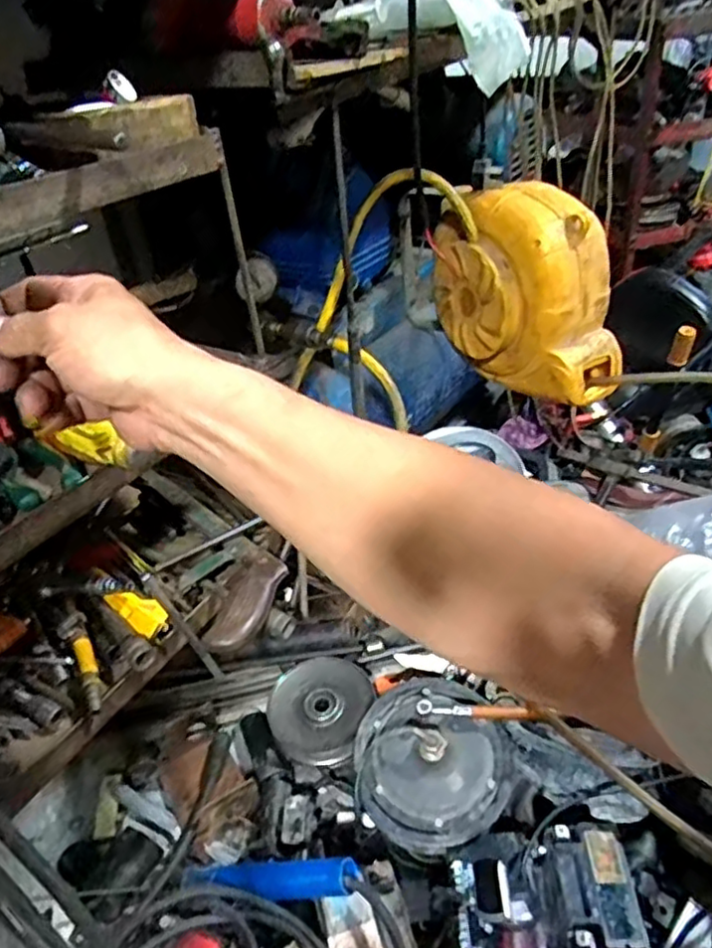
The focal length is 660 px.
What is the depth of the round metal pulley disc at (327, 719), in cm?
85.6
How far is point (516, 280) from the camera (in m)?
0.784
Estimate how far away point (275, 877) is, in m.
0.665
